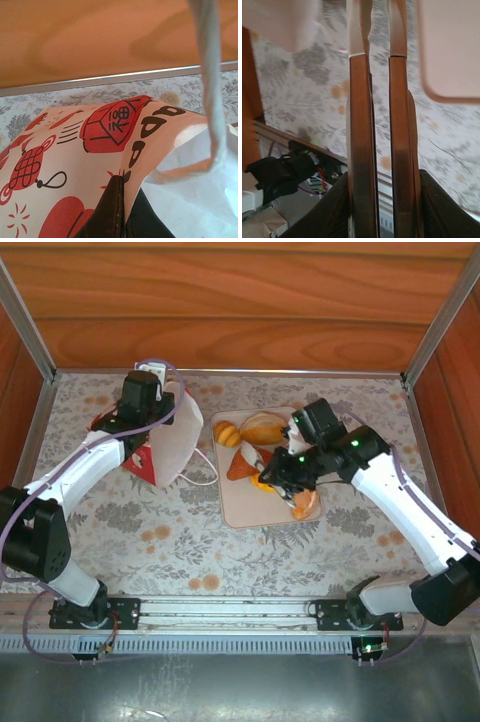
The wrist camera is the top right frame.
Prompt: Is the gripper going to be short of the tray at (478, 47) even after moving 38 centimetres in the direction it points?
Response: no

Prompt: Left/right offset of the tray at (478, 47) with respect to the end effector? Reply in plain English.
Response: Lining my fingers up with the tray at (478, 47) takes a sideways move of 11.6 centimetres right.

